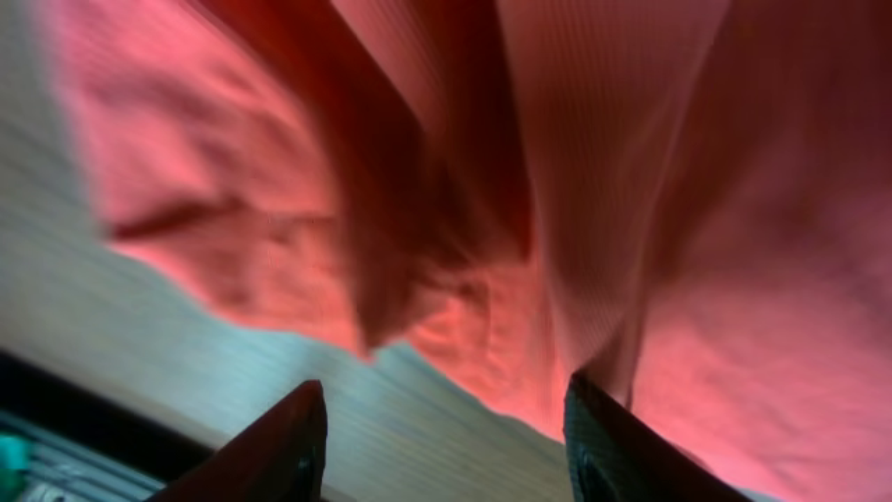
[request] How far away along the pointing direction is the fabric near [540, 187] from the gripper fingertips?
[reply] 3.7 centimeters
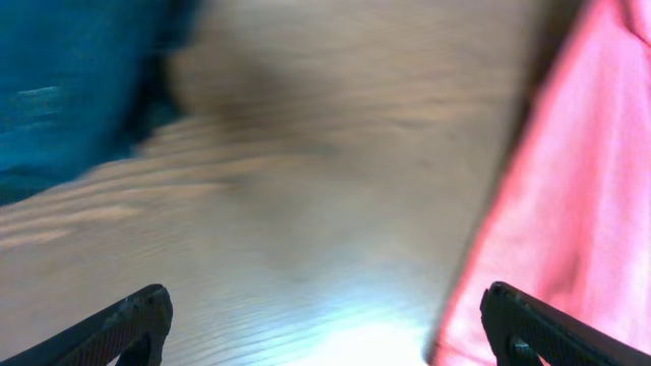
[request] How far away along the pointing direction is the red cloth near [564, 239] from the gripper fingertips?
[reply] 18.8 centimeters
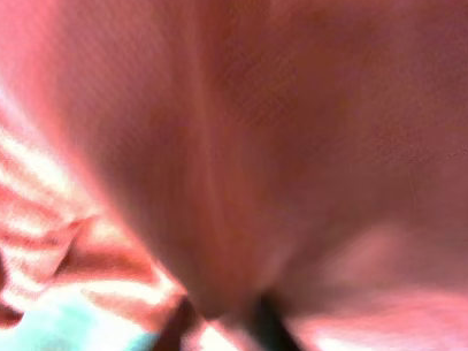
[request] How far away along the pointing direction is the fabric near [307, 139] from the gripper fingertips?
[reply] 2.6 centimeters
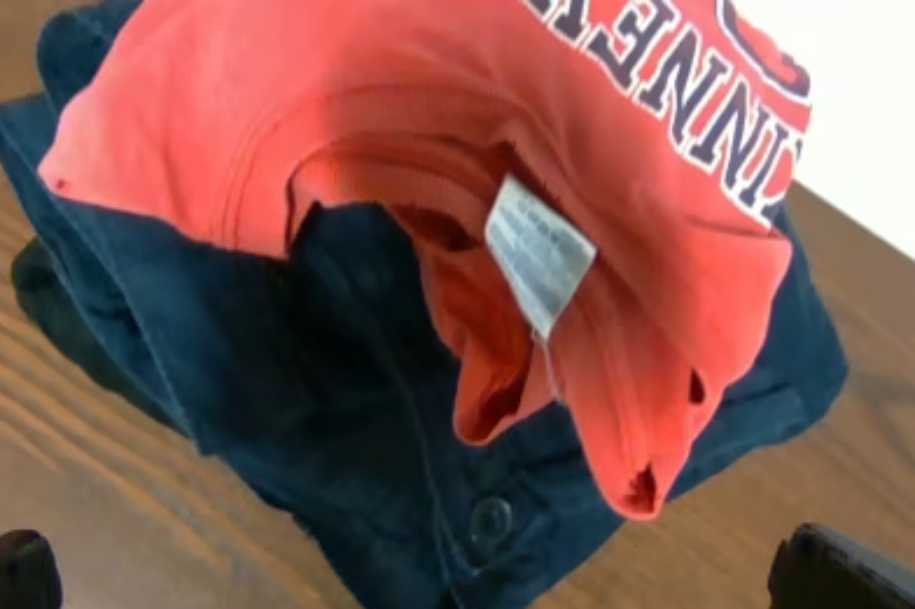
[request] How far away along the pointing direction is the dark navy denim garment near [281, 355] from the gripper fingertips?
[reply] 13.4 centimeters
